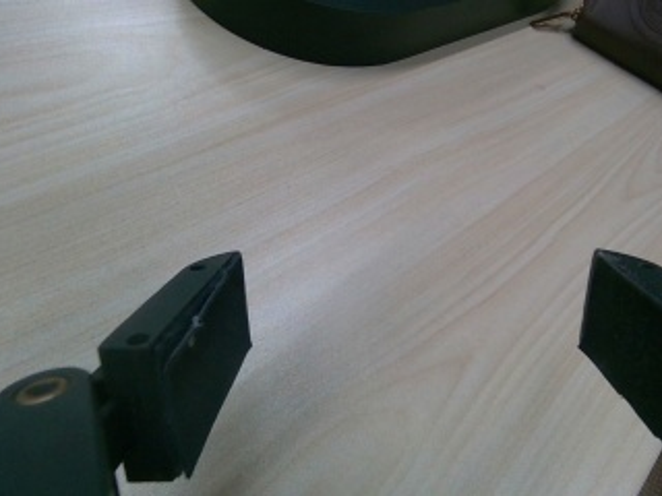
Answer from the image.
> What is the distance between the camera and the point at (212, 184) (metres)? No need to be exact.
0.17 m or so.
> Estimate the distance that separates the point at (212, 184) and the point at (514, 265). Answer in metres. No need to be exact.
About 0.12 m.
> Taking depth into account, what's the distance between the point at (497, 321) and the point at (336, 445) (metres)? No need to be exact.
It's about 0.08 m.
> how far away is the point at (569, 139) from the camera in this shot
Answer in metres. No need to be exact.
0.23 m or so.
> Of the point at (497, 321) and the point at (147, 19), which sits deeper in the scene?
The more distant is the point at (147, 19).
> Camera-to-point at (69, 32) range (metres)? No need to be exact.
Around 0.19 m.
